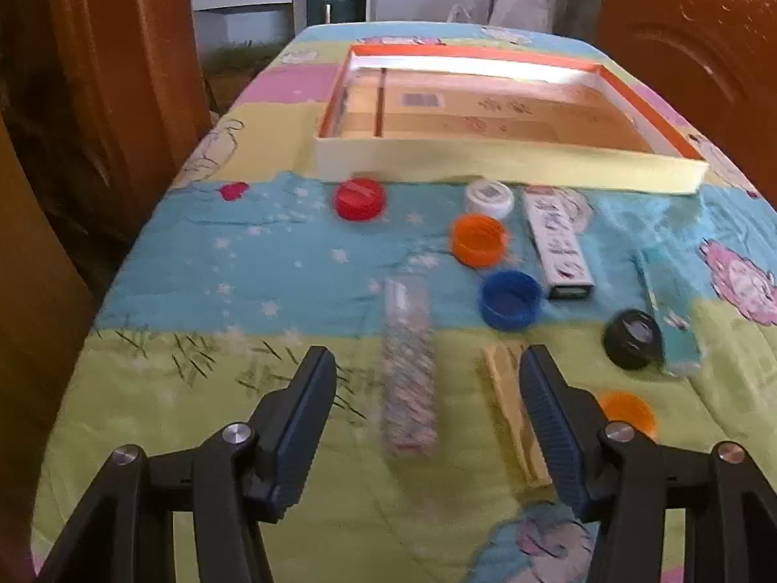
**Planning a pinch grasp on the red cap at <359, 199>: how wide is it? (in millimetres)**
Around 32 mm

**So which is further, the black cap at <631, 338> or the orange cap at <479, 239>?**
The orange cap

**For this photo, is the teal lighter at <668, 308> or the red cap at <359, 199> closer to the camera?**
The teal lighter

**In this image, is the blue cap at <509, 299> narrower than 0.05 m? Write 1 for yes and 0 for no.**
1

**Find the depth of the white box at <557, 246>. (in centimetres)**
Around 21.1 cm

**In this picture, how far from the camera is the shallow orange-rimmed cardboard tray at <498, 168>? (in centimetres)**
Around 25.8 cm

